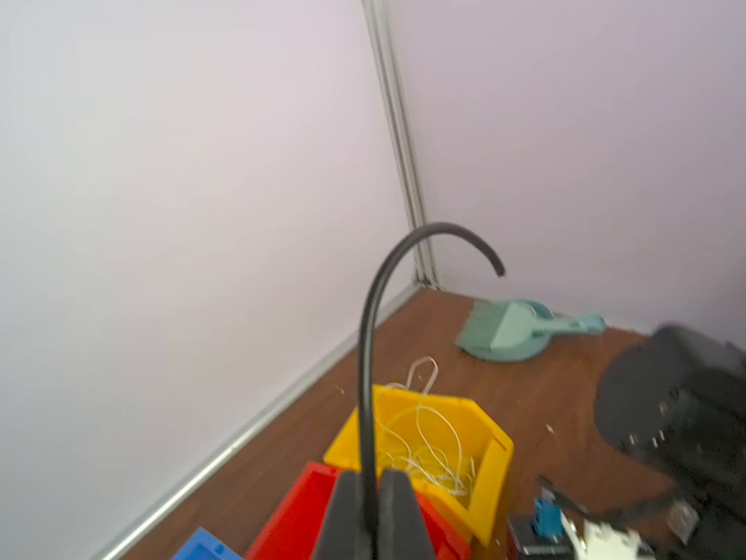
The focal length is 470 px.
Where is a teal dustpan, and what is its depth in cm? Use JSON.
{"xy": [508, 330], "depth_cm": 71.6}
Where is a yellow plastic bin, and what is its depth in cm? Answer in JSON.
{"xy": [480, 444], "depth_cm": 54.2}
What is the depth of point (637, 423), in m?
0.219
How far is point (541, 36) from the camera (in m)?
0.657
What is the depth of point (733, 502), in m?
0.216
